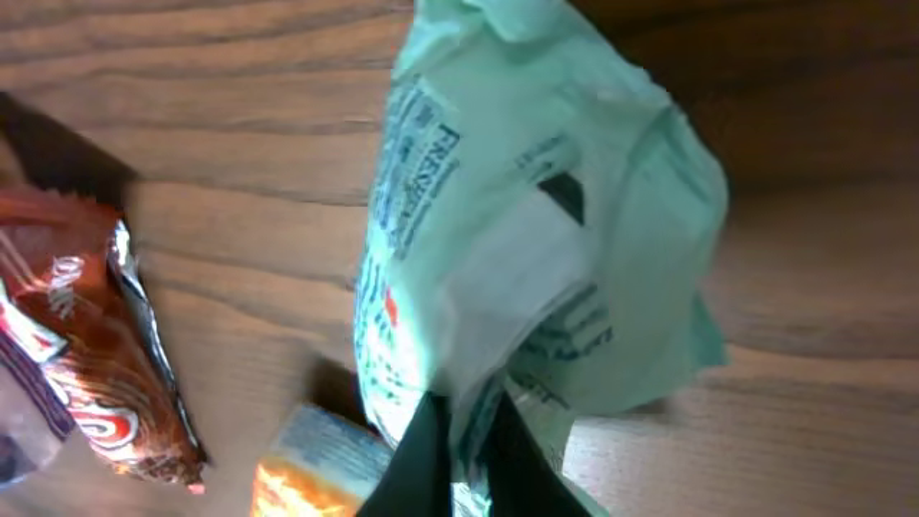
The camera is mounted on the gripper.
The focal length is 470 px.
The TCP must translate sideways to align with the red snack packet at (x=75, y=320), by 4.1 inches left.
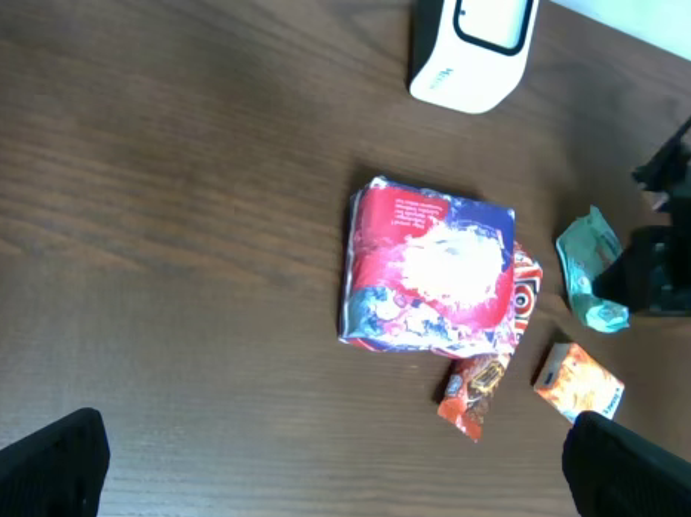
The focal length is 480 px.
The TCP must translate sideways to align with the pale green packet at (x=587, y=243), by 9.5 inches right.
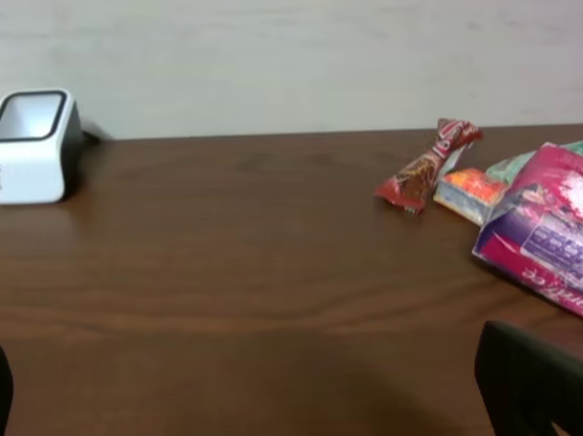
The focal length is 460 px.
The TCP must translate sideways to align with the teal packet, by 10.2 inches right.
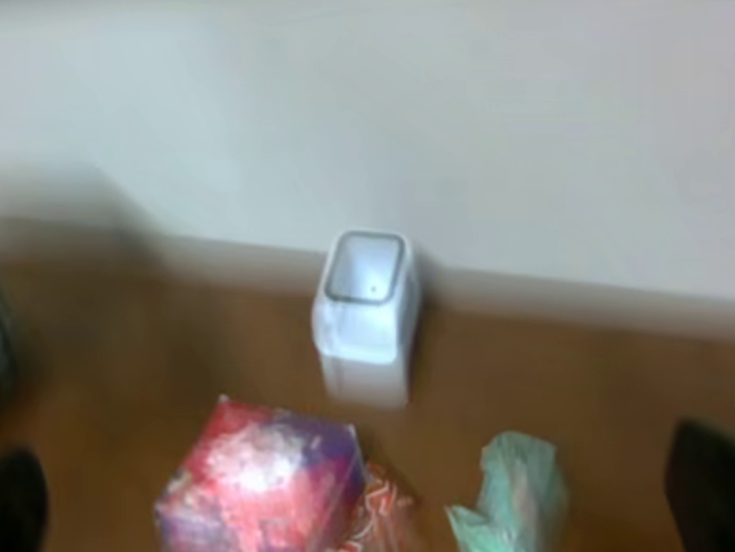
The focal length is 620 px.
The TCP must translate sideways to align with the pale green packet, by 4.7 inches right.
